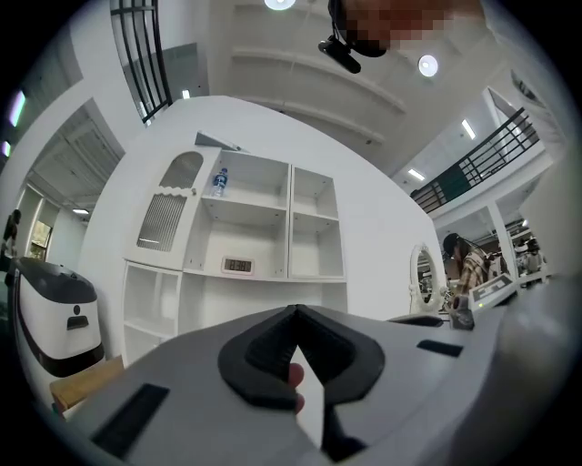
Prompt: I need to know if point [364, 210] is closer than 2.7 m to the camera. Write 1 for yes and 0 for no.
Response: 1

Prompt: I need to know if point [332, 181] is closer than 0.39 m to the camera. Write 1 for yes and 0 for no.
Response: 0

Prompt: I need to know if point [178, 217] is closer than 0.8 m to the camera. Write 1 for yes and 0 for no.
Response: 1

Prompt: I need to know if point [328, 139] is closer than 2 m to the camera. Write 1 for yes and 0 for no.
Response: 1

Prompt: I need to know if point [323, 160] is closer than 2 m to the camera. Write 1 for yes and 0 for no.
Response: 1

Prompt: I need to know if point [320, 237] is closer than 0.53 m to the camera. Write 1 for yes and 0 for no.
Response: 0

